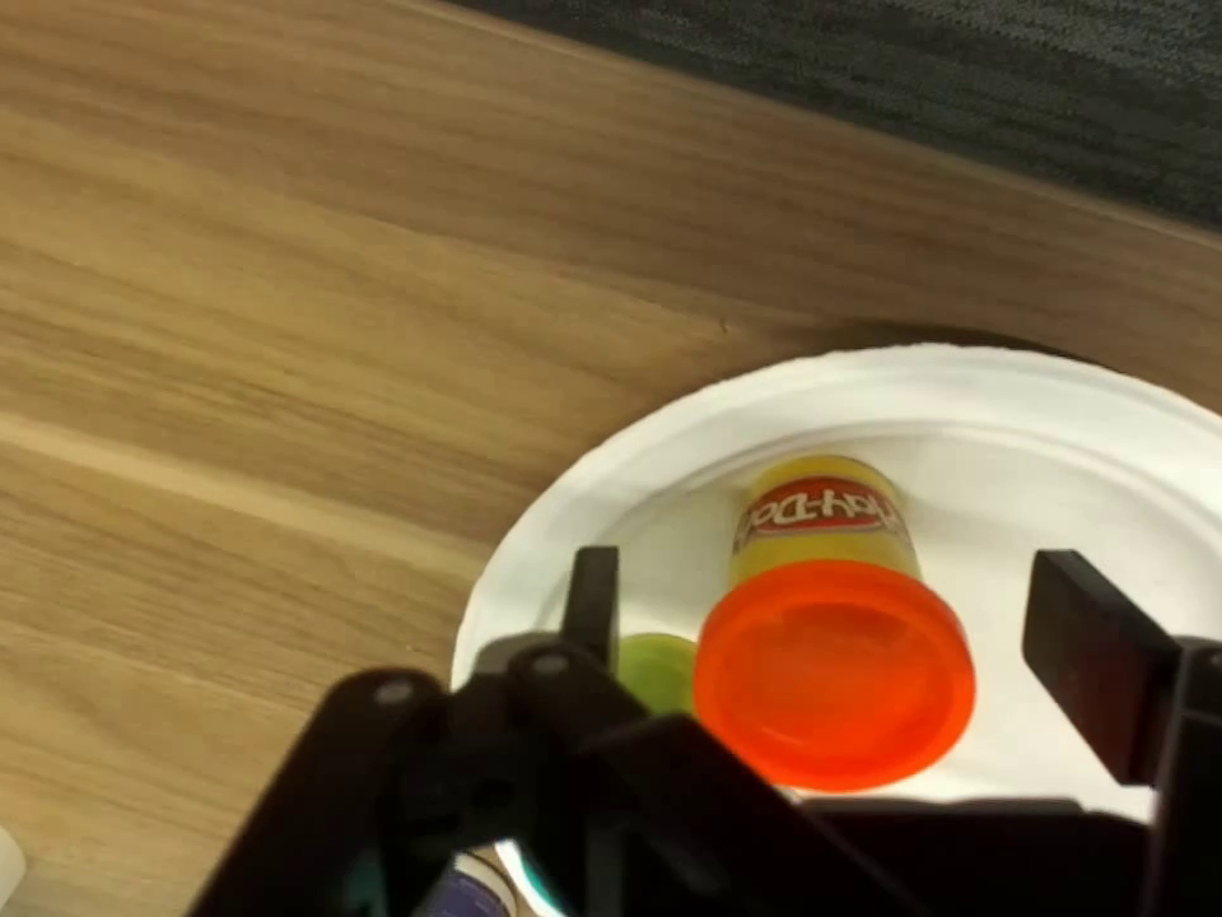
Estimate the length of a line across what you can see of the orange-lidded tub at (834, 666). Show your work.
Real size ~ 4.4 cm
Edge pixels: (694, 689), (922, 582)
Size in pixels = sqrt((922 - 694)**2 + (689 - 582)**2) = 252 px
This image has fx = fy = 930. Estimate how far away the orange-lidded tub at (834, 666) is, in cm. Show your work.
Distance = focal length * real size / size in pixels = 930 * 4.4 / 252 = 16.2 cm
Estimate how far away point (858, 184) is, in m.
0.180
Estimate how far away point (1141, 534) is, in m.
0.200
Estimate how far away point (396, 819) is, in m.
0.098
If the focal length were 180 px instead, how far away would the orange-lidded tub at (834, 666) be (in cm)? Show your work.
Distance = focal length * real size / size in pixels = 180 * 4.4 / 252 = 3.1 cm
